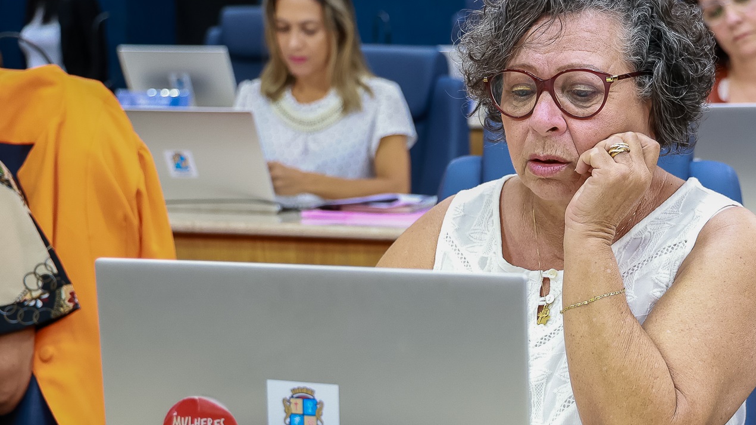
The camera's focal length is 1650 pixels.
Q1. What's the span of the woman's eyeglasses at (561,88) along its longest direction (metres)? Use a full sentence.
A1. Judging from the image, the woman's eyeglasses at (561,88) is about 0.16 metres long.

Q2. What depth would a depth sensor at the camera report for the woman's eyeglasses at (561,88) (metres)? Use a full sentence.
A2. The camera sees the woman's eyeglasses at (561,88) at a depth of 1.62 metres.

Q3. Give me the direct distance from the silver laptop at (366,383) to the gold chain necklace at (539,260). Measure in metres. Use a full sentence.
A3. The gold chain necklace at (539,260) lies at a distance from the silver laptop at (366,383) of about 0.57 metres.

